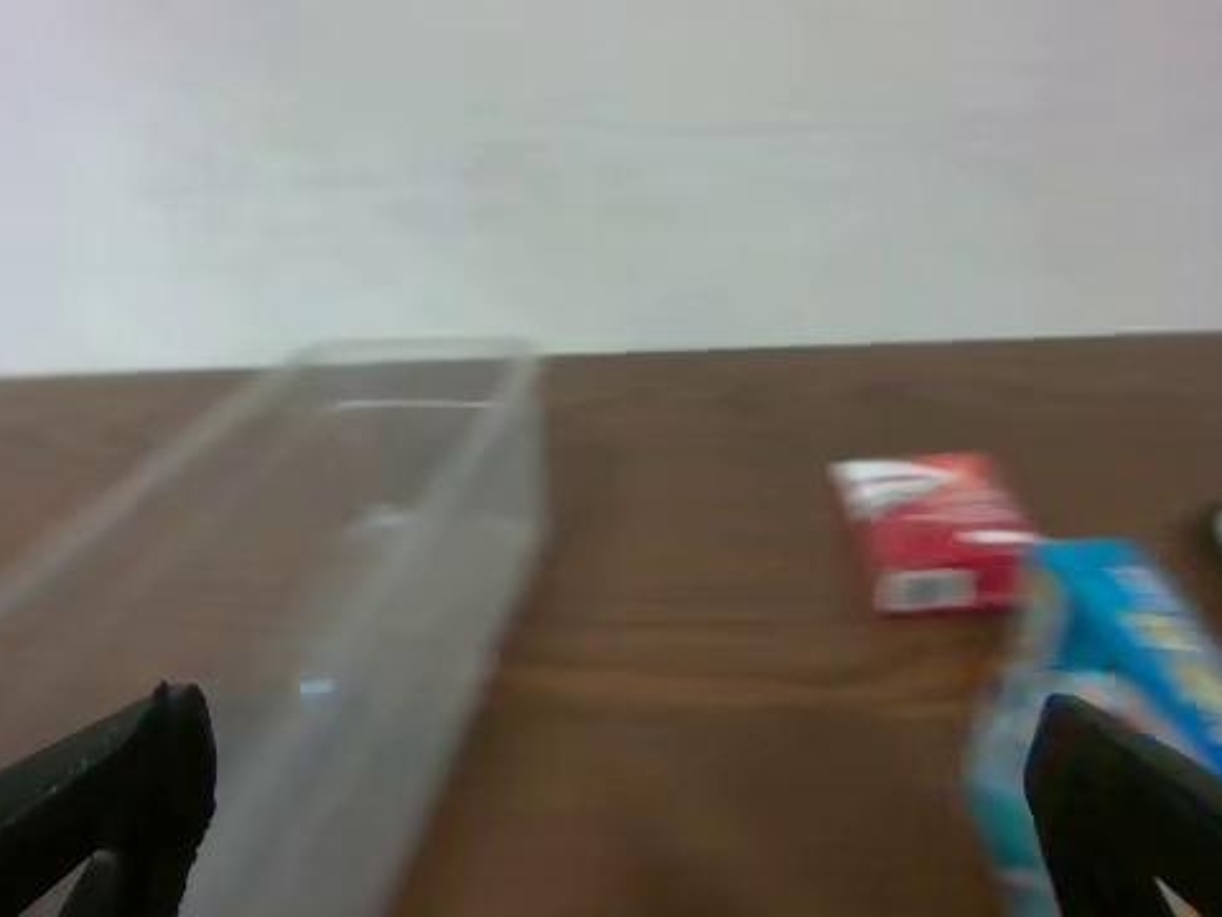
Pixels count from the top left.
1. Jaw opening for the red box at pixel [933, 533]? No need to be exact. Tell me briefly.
0.07 meters
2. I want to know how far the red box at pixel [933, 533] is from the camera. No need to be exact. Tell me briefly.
About 0.34 meters from the camera.
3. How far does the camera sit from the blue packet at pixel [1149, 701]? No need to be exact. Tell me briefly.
0.18 meters from the camera.
